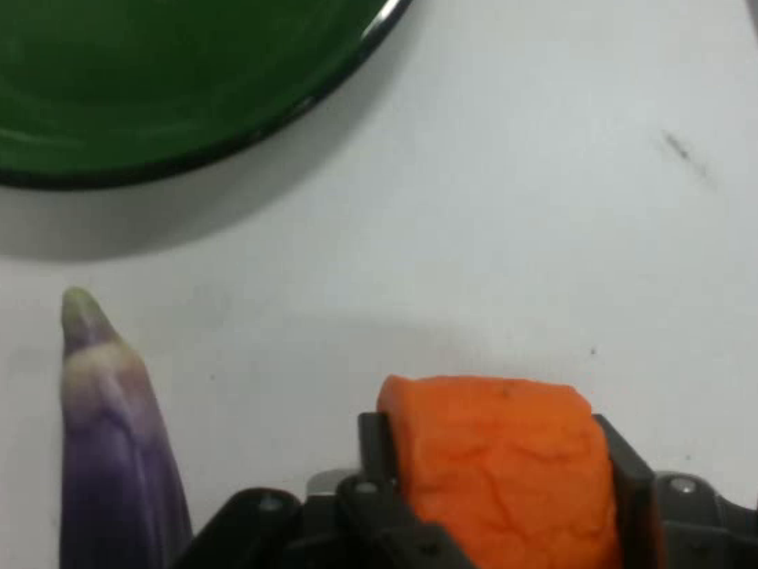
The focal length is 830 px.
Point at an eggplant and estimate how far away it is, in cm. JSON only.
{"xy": [115, 471], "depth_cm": 23.3}
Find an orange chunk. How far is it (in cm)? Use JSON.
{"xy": [503, 477], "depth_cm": 14.8}
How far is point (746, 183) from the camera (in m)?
0.255
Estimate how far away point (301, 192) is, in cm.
26.3
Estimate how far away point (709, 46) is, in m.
0.265
